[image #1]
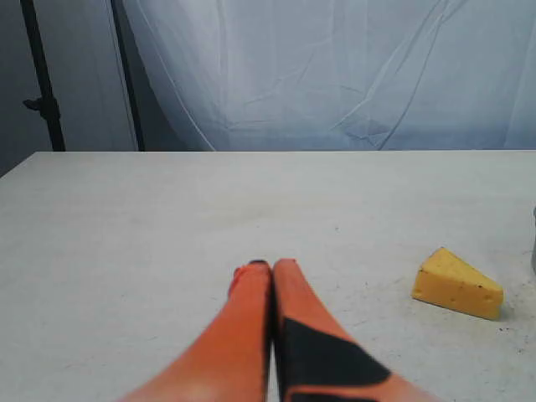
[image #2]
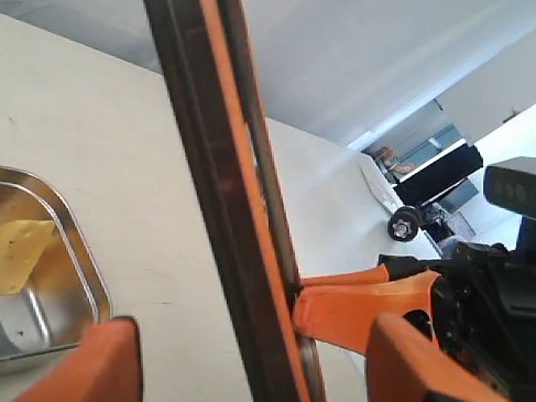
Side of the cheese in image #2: left.
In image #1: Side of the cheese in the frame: right.
